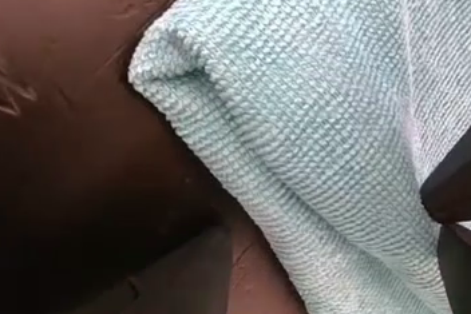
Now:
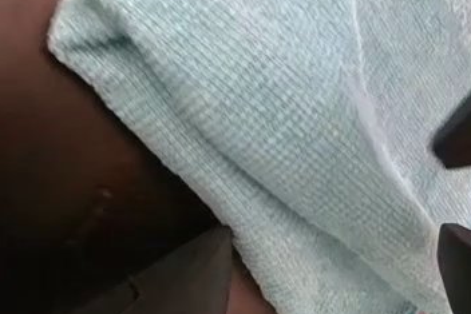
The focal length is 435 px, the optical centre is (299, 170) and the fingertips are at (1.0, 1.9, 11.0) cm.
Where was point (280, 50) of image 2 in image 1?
[343, 87]
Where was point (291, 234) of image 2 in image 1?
[337, 255]
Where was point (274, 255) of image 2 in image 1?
[322, 275]
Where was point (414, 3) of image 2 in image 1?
[460, 30]
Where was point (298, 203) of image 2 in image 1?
[346, 228]
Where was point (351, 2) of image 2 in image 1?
[405, 32]
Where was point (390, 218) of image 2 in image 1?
[425, 241]
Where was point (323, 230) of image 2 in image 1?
[365, 250]
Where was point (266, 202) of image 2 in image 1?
[317, 225]
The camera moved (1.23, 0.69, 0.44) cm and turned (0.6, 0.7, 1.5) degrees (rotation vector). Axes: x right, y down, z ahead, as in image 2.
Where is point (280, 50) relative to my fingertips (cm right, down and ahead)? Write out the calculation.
Same point in image 1: (343, 87)
Lens distortion: small
With the camera's turn undone = (343, 87) rotated by (-0.6, -0.7, -1.5) degrees = (335, 91)
Parallax in x = 335 - 280 = 55 px
Pixels from centre = 335 - 299 = 36 px
Depth = (focal length · move right - pixels from centre · move ahead) / parallax = (435 · 1.23 - 36 · 0.44) / 55 = (535.05 - 15.84) / 55 = 519.21 / 55 = 9.4 cm
Right of the camera = (x - centre x) · depth / focal length = (280 - 299) · 9.4 / 435 = -0.4 cm
Down from the camera = (y - centre y) · depth / focal length = (50 - 170) · 9.4 / 435 = -2.6 cm
Offset = (right, down, depth) - fingertips = (-0.4, -2.6, 9.4) - (1.0, 1.9, 11.0) = (-1.4, -4.5, -1.6) cm
Between the fingers? no
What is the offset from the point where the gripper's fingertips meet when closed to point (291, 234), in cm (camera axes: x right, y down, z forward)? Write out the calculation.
Same point in image 1: (337, 255)
Lens distortion: small
With the camera's turn undone = (337, 255) rotated by (-0.6, -0.7, -1.5) degrees = (334, 259)
Parallax in x = 334 - 291 = 43 px
Pixels from centre = 334 - 299 = 35 px
Depth = (focal length · move right - pixels from centre · move ahead) / parallax = (435 · 1.23 - 35 · 0.44) / 43 = (535.05 - 15.4) / 43 = 519.65 / 43 = 12.1 cm
Right of the camera = (x - centre x) · depth / focal length = (291 - 299) · 12.1 / 435 = -0.2 cm
Down from the camera = (y - centre y) · depth / focal length = (234 - 170) · 12.1 / 435 = 1.8 cm
Offset = (right, down, depth) - fingertips = (-0.2, 1.8, 12.1) - (1.0, 1.9, 11.0) = (-1.2, -0.1, 1.1) cm
Between the fingers? maybe
